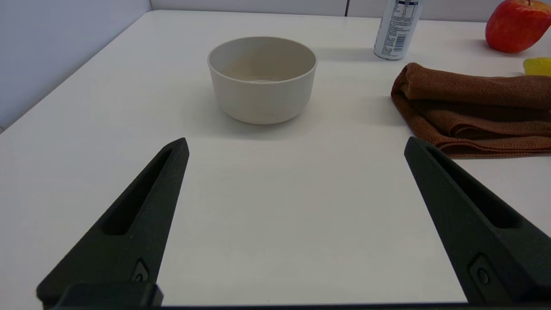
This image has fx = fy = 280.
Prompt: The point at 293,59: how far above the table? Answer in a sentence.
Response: Its height is 41mm.

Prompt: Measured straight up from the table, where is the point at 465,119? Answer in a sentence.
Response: Its height is 21mm.

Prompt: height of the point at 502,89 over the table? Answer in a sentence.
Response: Its height is 44mm.

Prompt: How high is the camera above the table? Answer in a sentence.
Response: It's 179mm up.

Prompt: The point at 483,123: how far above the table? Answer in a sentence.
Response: Its height is 18mm.

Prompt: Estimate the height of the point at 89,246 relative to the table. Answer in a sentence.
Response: Its height is 116mm.

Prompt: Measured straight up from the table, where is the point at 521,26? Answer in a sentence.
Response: Its height is 44mm.

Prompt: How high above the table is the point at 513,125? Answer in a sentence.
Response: It's 16mm up.

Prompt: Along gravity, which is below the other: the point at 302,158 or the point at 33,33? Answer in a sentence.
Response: It's the point at 302,158.

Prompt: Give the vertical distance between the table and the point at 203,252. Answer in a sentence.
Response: Its height is 0mm.

